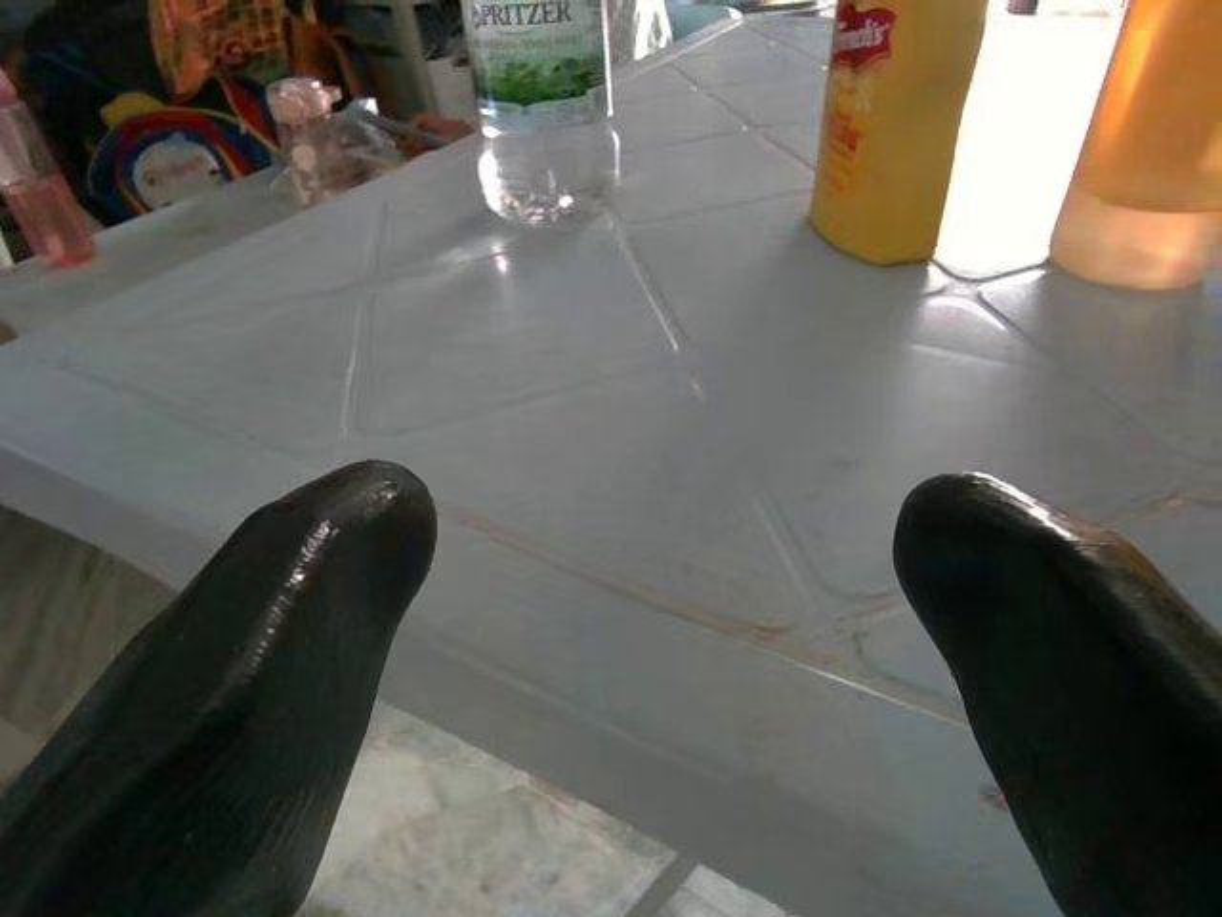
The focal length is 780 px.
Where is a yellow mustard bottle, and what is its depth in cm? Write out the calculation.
Location: (892, 123)
Endpoints: (823, 118), (956, 135)
Size in the image = √((956 − 823)² + (135 − 118)²) = 134 px
Physical size ≈ 5.2 cm
Distance = focal length × physical size / size in the image = 780 × 5.2 / 134 = 30.3 cm
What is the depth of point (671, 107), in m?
0.50
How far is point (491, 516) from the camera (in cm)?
20.0
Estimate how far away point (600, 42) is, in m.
0.33
